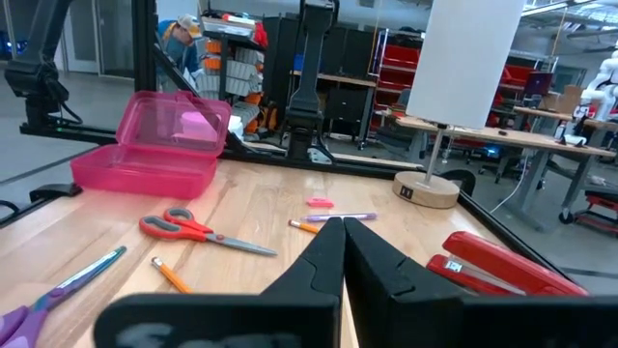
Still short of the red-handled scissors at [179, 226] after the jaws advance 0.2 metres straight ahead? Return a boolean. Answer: True
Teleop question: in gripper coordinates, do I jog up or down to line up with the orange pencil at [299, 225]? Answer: Down.
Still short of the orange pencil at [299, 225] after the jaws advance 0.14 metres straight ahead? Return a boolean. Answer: True
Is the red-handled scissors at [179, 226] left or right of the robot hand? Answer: Left.
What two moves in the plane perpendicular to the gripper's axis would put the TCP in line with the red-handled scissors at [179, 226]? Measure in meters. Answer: 0.187 metres to the left; 0.156 metres down.
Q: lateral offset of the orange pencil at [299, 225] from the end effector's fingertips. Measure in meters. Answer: 0.027 metres to the left.
